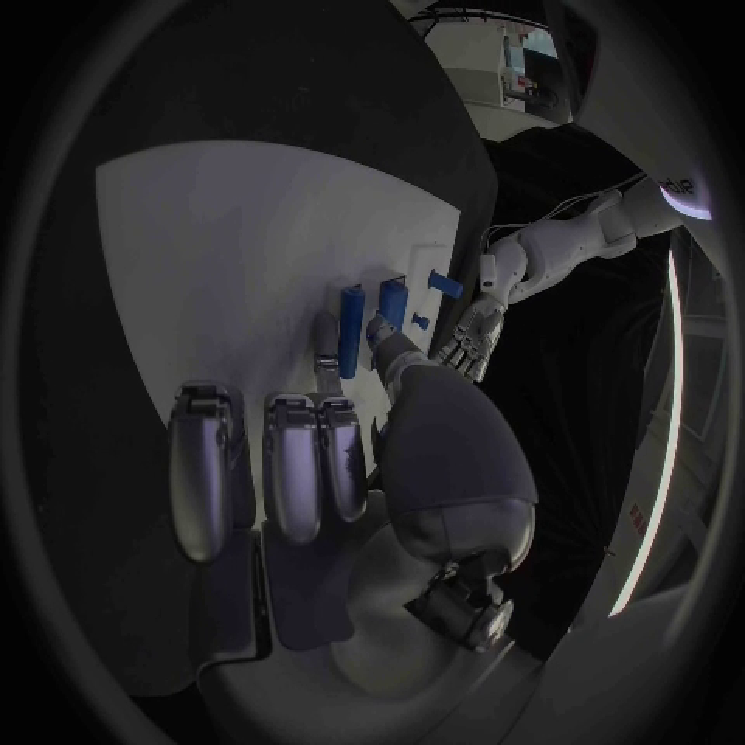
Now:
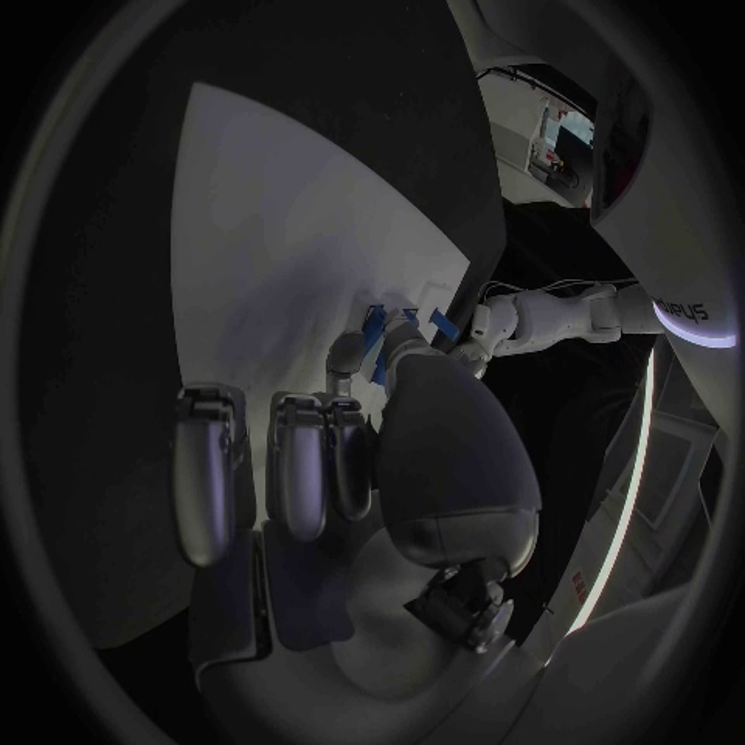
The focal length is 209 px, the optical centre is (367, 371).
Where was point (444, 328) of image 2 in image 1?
[448, 290]
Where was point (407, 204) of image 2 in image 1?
[361, 170]
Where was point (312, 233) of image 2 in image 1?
[256, 241]
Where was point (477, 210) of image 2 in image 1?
[452, 154]
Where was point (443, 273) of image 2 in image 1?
[436, 234]
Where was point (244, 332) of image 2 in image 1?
[215, 364]
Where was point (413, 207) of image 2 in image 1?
[370, 171]
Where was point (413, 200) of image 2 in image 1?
[368, 164]
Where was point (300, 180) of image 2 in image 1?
[225, 196]
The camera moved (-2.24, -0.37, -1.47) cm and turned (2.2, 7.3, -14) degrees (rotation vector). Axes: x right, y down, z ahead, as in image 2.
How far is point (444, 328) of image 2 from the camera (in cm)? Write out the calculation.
Match in image 1: (448, 290)
Lens distortion: too large to triangulate
Depth ≈ 27.6 cm
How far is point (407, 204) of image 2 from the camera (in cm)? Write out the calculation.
Match in image 1: (361, 170)
Lens distortion: too large to triangulate
Depth ≈ 13.4 cm
